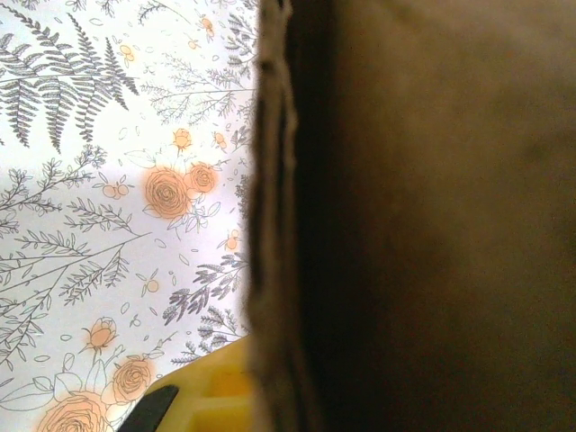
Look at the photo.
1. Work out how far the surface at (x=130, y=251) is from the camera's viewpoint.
Somewhere near 25.9 centimetres.
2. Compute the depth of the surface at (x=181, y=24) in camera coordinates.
Approximately 34.6 centimetres.
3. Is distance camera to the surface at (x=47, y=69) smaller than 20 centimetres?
nope
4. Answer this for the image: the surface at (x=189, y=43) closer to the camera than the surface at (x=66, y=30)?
nope
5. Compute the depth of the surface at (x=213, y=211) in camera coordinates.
Approximately 32.8 centimetres.
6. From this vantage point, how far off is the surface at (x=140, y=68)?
Depth: 29.9 centimetres.
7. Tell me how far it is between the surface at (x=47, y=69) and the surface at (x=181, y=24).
Around 15.1 centimetres.
